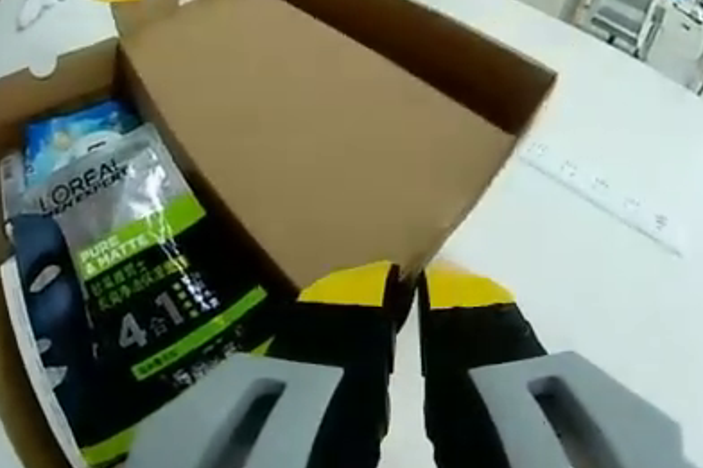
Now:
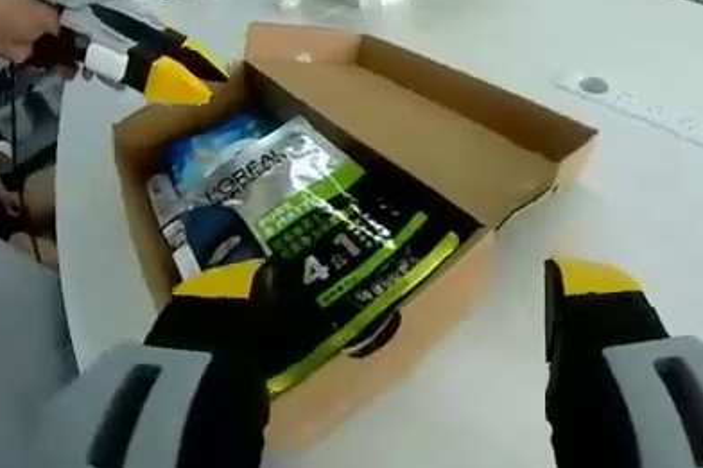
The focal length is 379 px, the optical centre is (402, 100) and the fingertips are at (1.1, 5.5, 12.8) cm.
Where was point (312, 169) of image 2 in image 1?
[145, 199]
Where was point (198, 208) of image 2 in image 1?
[28, 216]
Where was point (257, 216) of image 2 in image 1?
[81, 245]
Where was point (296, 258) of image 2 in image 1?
[113, 312]
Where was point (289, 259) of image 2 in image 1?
[106, 311]
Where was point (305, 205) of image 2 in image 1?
[132, 244]
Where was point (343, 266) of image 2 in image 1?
[163, 334]
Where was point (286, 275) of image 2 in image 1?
[102, 331]
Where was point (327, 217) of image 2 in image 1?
[154, 266]
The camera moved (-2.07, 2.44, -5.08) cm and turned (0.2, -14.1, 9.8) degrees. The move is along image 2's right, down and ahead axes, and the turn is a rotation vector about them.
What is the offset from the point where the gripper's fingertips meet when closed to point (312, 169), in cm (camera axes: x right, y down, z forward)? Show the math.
Same point in image 1: (145, 199)
Lens distortion: too large to triangulate
Depth by eye ≈ 23.4 cm
Right of the camera ≈ -5.7 cm
Down from the camera ≈ 4.4 cm
From the fingertips = (right, down, depth) - fingertips = (-5.7, 4.4, 23.4) - (1.1, 5.5, 12.8) = (-6.8, -1.1, 10.6) cm
Between the fingers? no
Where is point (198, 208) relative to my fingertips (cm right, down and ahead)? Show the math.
Same point in image 1: (28, 216)
Lens distortion: too large to triangulate
Depth by eye ≈ 21.8 cm
Right of the camera ≈ -13.6 cm
Down from the camera ≈ 7.2 cm
From the fingertips = (right, down, depth) - fingertips = (-13.6, 7.2, 21.8) - (1.1, 5.5, 12.8) = (-14.7, 1.7, 9.0) cm
Between the fingers? no
